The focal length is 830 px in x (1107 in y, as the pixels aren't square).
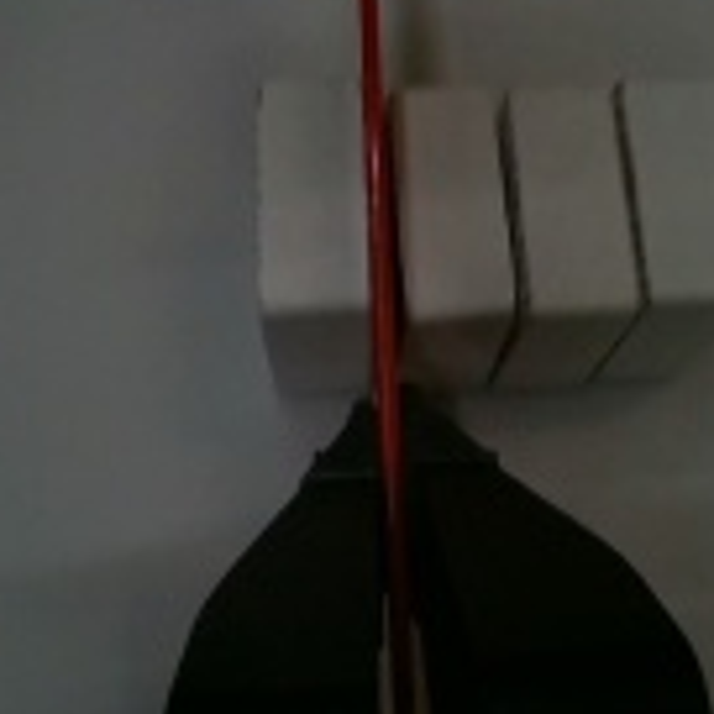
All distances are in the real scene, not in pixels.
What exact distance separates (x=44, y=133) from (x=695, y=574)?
0.508 feet

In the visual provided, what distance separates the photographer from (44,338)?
0.559 feet

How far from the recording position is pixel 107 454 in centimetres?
16.6

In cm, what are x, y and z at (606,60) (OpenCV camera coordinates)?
(5.8, -5.2, 19.1)

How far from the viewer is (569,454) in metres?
0.17

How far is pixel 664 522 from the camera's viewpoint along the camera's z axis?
16.9 cm

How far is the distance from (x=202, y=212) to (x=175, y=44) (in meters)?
0.03

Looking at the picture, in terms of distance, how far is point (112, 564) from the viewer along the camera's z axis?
0.16 meters

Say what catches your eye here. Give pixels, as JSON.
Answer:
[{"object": "white sushi roll", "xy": [485, 238]}]

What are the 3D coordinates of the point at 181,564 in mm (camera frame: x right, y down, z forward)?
(-35, 31, 163)

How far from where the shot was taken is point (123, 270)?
17.4 centimetres

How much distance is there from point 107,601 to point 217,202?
2.60 inches

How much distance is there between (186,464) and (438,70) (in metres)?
0.09

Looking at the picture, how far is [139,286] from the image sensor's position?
174 millimetres

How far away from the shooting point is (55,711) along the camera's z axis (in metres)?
0.16
